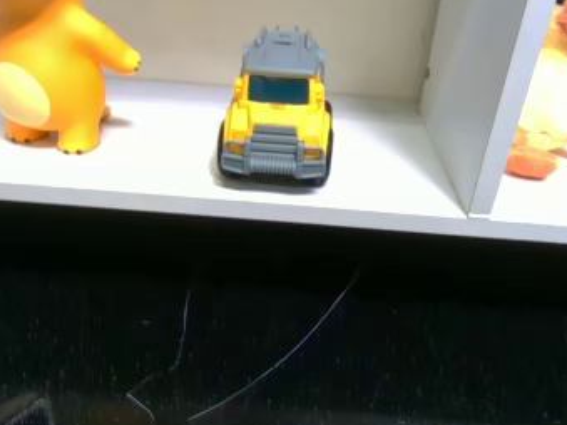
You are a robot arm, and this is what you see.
the truck breadth (centimetres): 5.3
dist the truck @ (x=276, y=134) to the yellow plush duck @ (x=562, y=111) (centimetres): 18.6
